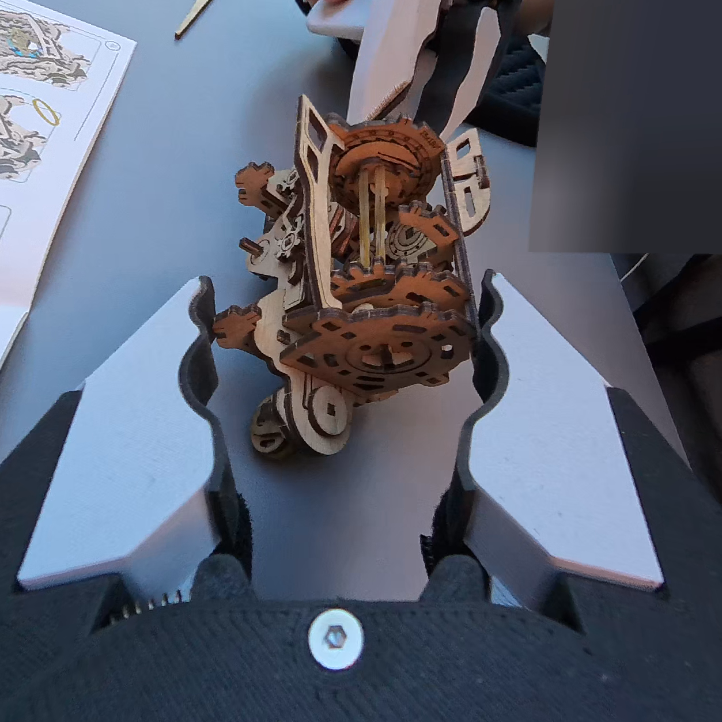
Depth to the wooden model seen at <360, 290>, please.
around 12.4 centimeters
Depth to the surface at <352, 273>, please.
around 12.0 centimeters
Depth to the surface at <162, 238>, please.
around 17.2 centimeters
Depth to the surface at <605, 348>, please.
around 26.1 centimeters
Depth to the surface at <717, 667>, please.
around 5.6 centimeters
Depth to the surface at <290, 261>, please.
around 13.8 centimeters
